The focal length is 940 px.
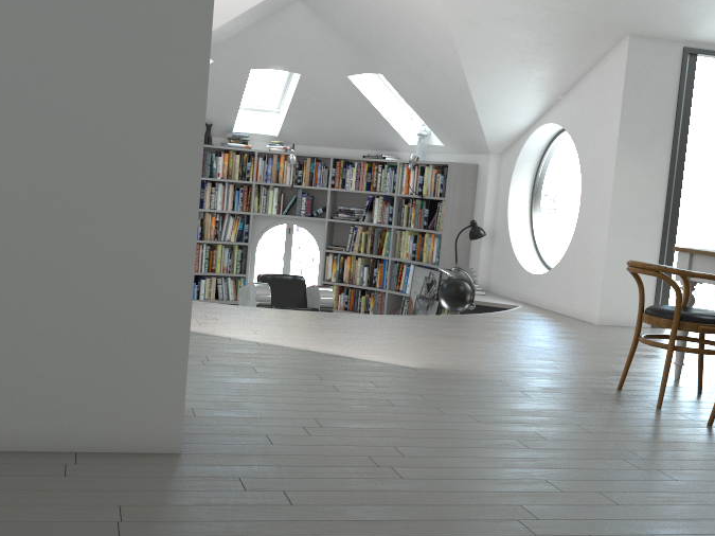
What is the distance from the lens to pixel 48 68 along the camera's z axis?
120 inches

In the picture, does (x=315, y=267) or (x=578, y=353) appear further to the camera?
(x=315, y=267)

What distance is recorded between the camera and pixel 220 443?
349 centimetres

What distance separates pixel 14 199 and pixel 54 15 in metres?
0.62

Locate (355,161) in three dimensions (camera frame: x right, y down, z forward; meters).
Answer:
(-0.03, -1.33, 11.72)

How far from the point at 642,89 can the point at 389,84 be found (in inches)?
139

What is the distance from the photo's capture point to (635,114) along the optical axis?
8039mm

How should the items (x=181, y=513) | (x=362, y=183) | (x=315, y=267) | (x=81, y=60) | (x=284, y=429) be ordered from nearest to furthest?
1. (x=181, y=513)
2. (x=81, y=60)
3. (x=284, y=429)
4. (x=362, y=183)
5. (x=315, y=267)

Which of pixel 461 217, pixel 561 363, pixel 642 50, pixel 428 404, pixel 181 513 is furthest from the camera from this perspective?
pixel 461 217

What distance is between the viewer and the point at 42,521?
2.56 meters

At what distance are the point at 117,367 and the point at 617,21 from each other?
5.89 meters

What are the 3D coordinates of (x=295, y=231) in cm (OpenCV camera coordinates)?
(-245, -143, 3670)

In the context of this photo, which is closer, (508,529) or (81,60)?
(508,529)

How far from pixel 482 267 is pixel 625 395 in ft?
16.9

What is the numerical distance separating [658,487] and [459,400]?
130 cm

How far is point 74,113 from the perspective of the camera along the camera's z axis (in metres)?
3.09

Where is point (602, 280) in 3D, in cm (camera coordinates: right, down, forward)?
(208, 10, 811)

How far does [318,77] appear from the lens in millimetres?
10657

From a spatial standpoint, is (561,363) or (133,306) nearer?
(133,306)

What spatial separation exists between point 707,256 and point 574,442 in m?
2.03

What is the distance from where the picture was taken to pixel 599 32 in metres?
7.90

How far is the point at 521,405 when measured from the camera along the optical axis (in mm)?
4654

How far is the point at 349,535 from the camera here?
2692mm
